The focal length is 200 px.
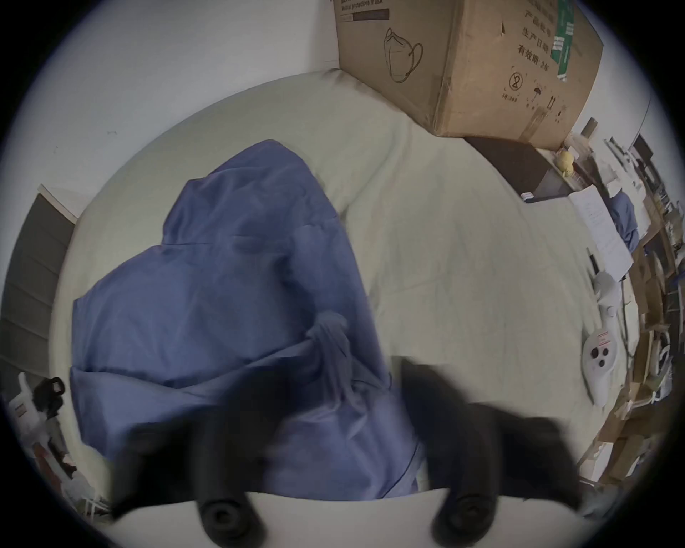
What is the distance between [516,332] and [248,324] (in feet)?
0.877

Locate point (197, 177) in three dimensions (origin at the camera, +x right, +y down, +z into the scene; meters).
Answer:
(-0.234, -0.157, 0.251)

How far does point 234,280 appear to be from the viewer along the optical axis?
203 mm

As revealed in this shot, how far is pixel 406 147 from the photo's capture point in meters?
0.244

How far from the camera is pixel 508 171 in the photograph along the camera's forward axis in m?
0.231

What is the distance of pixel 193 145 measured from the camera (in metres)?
0.312

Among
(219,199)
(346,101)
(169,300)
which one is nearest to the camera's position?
(169,300)

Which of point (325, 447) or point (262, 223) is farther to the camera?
point (262, 223)

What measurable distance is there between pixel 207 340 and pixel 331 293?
0.145 m

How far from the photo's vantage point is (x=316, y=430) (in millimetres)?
148

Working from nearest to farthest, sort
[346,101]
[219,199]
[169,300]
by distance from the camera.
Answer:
[169,300] < [219,199] < [346,101]

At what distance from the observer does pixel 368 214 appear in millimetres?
198

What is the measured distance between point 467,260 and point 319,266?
0.491 feet

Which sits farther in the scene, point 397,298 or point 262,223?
point 262,223

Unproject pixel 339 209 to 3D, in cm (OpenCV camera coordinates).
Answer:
(-0.2, -6.7, 20.2)

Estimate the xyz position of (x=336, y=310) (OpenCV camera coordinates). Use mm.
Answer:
(-5, 34, 189)

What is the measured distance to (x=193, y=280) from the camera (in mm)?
203

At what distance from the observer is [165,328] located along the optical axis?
7.14 inches

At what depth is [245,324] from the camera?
7.35 inches

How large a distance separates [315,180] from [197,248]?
180 millimetres

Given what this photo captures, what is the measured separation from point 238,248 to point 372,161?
195 millimetres

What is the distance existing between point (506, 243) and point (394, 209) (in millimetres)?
138
